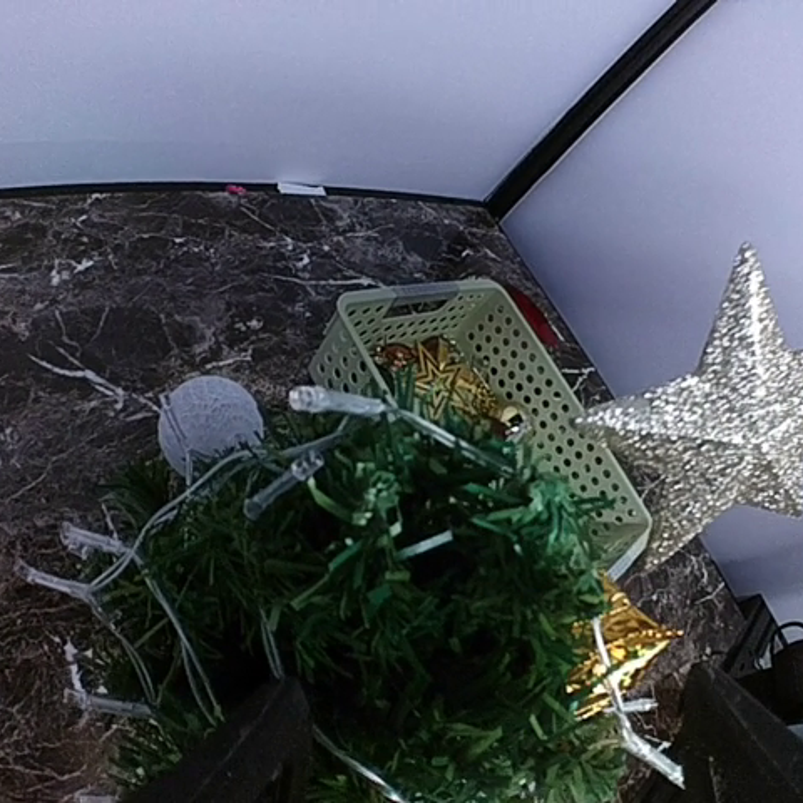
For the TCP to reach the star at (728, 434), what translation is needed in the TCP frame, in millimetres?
66 millimeters right / 18 millimeters up / 73 millimeters forward
